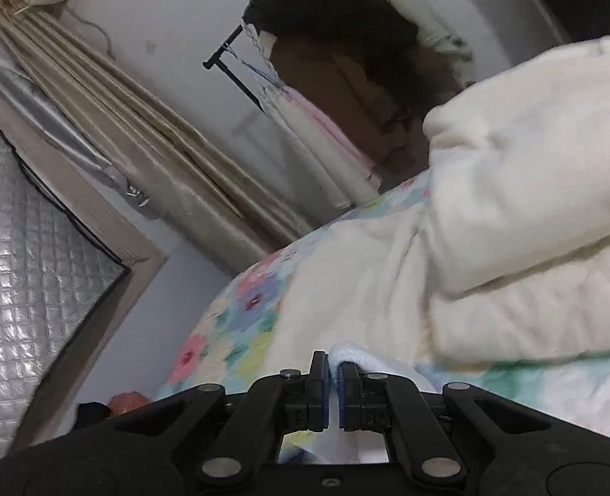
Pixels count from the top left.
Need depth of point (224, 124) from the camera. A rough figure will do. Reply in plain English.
From where the picture was taken, point (224, 124) is about 5 ft away.
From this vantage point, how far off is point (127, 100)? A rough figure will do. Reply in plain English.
The depth of point (127, 100) is 4 ft.
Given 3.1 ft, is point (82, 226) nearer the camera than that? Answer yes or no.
No
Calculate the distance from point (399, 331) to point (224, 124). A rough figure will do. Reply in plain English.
The straight-line distance between point (399, 331) and point (224, 124) is 4 ft.
